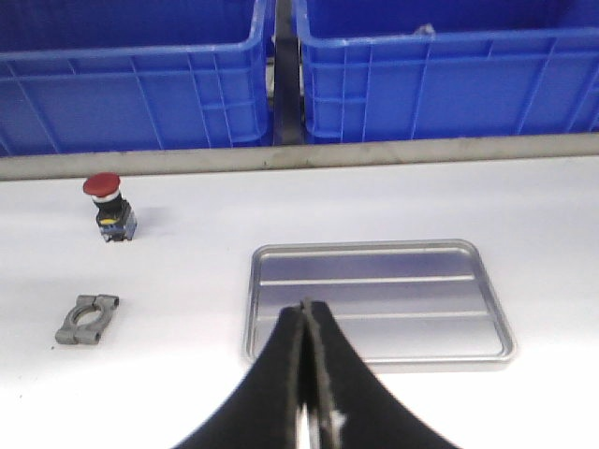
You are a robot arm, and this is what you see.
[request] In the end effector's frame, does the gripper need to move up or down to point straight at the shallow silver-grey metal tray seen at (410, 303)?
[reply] down
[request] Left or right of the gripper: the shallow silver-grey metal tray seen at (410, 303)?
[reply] right
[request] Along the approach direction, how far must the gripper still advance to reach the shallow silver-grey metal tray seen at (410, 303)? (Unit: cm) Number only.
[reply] 28.3
